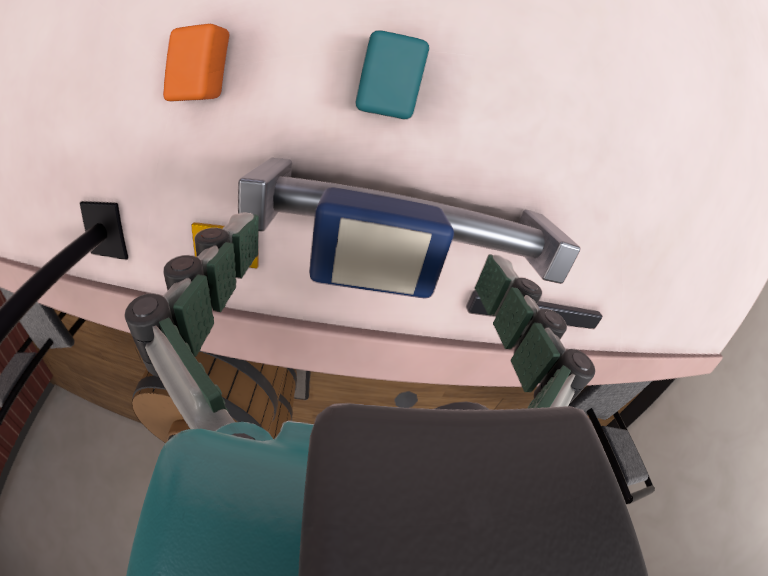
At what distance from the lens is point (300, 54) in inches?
6.86

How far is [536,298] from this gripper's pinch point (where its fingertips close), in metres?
0.081

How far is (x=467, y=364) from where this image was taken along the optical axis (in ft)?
1.148

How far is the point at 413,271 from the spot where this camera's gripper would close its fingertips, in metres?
0.023

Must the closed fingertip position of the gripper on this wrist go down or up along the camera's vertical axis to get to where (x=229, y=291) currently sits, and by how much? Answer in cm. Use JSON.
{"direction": "down", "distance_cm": 1.9}

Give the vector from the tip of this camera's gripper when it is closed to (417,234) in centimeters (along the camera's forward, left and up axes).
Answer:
(-0.6, -2.1, 0.8)

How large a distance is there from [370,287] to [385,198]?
0.049m

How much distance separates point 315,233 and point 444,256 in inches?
2.59

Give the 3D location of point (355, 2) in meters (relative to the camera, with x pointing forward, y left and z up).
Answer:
(0.152, 0.021, 0.209)

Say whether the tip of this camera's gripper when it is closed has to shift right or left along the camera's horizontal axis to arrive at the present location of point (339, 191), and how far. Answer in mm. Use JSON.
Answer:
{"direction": "left", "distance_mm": 19}

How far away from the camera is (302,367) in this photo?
34.1cm

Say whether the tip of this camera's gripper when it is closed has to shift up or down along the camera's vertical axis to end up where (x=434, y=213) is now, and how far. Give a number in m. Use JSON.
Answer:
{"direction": "up", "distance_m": 0.022}

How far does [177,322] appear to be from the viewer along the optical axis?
3.05 inches

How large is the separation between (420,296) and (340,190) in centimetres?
7.2

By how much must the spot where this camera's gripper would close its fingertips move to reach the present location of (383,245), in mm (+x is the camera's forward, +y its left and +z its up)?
(-3, -5, 3)

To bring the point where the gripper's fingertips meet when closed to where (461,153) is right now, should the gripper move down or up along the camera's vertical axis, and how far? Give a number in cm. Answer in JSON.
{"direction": "up", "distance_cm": 9.2}

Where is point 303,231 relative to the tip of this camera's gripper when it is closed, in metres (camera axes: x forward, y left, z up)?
(0.112, 0.067, 0.033)

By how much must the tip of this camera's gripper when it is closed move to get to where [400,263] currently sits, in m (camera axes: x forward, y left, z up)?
(0.003, -0.013, -0.005)

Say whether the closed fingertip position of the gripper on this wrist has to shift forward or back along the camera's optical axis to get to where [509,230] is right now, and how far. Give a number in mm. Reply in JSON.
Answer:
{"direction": "forward", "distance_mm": 64}

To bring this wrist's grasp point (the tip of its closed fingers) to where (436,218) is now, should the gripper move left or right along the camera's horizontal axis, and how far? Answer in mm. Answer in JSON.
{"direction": "right", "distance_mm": 32}
